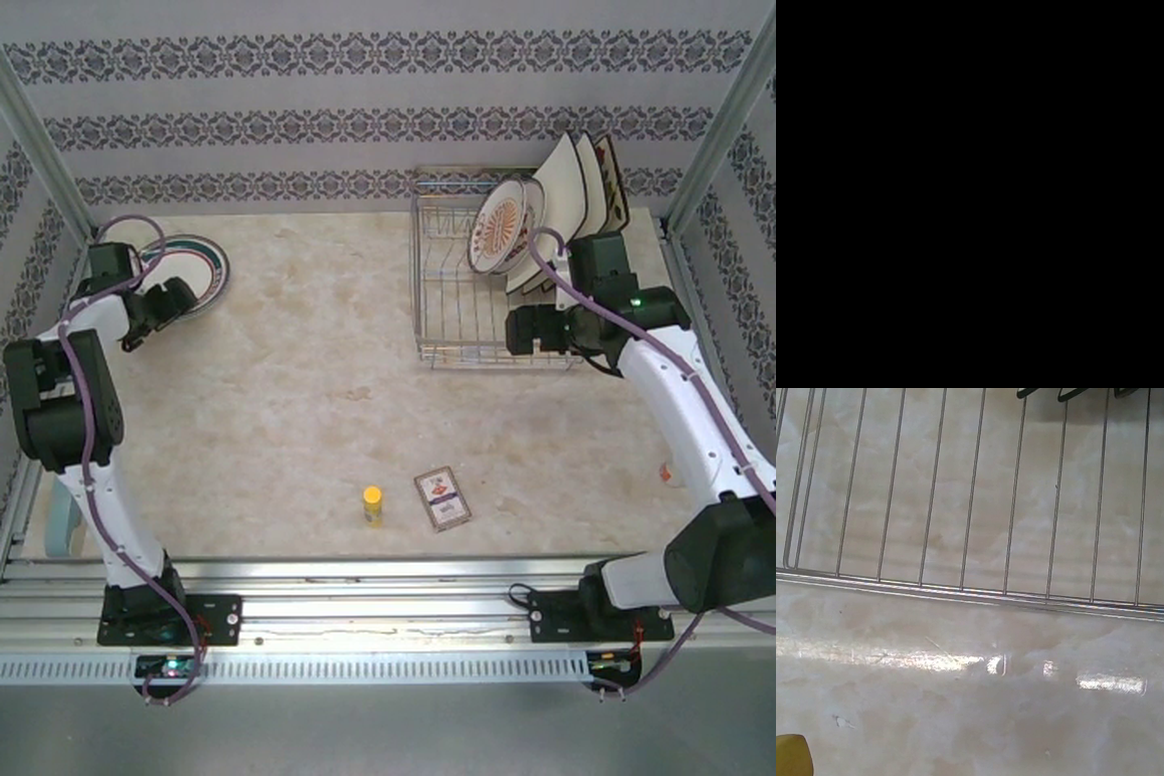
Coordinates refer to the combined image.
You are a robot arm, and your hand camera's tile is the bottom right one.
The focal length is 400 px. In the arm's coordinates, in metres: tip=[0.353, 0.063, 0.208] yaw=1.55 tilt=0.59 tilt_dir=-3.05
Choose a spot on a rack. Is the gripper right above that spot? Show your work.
Rack: pixel (982, 594)
Where the gripper would land: (1021, 690)
Gap right in the picture ≈ -0.029 m
Gap up in the picture ≈ 0.071 m
Picture right, in the arm's axes = (cos(yaw), sin(yaw)) = (cos(1.55), sin(1.55)) = (0.021, 1.000)
Picture up, in the arm's axes = (-sin(yaw), cos(yaw)) = (-1.000, 0.021)
Move = gap right × picture right + gap up × picture up = -0.029 × (0.021, 1.000) + 0.071 × (-1.000, 0.021) = (-0.072, -0.028) m
Goal = tip + move = (0.353, 0.063) + (-0.072, -0.028) = (0.281, 0.035) m
Distance to move = √((-0.072)² + (-0.028)²) = 0.077 m
Lined up (within 0.02 m)? 0.077 ≥ 0.02, so no
